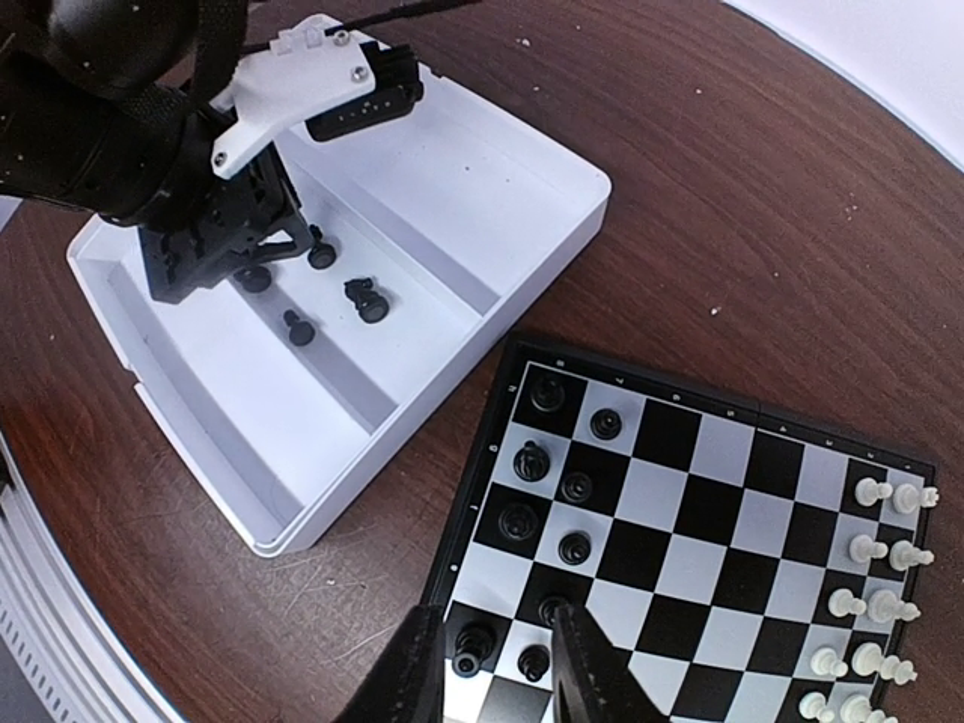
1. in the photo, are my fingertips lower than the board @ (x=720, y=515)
yes
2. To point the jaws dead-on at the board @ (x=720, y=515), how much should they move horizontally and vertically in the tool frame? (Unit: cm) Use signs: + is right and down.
11.5, 8.0
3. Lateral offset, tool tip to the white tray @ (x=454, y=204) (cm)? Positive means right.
-2.4
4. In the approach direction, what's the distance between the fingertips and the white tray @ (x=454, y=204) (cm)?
25.6
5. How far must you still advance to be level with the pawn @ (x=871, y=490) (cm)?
11.2
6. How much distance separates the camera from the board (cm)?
23.4
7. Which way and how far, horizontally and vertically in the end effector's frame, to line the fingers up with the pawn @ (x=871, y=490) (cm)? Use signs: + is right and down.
20.9, 6.9
